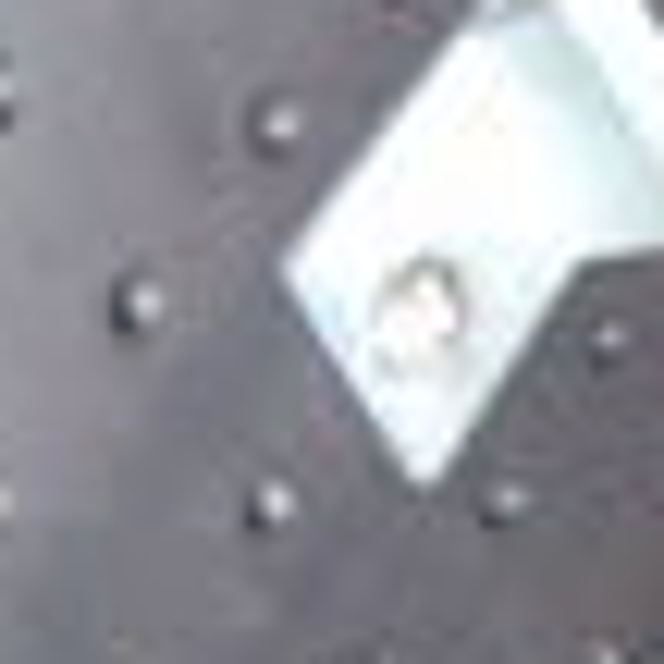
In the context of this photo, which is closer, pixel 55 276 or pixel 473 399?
pixel 55 276

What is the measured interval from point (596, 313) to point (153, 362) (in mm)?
68

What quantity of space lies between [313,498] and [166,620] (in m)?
0.022

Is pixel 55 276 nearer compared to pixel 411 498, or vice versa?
pixel 55 276

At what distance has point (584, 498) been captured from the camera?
0.179 meters

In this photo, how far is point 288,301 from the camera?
158mm

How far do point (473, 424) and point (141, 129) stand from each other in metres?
0.054

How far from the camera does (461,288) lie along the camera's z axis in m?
0.168

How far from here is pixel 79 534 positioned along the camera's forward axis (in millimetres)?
145

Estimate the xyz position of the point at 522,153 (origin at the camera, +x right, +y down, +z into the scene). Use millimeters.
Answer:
(25, -17, 166)

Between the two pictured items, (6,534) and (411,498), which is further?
(411,498)

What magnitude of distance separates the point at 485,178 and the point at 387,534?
0.123 feet

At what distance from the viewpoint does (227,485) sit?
0.505 feet

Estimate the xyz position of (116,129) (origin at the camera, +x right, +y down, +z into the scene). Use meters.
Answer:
(-0.025, -0.018, 0.148)

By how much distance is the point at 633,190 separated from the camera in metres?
0.156

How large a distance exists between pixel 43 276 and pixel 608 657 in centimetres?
9.1

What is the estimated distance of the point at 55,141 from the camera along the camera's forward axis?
0.145 meters

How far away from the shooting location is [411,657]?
16.5cm

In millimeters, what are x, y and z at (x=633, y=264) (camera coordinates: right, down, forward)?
(44, -8, 184)

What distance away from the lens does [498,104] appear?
16.5 centimetres

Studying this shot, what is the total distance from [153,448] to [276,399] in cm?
1.7
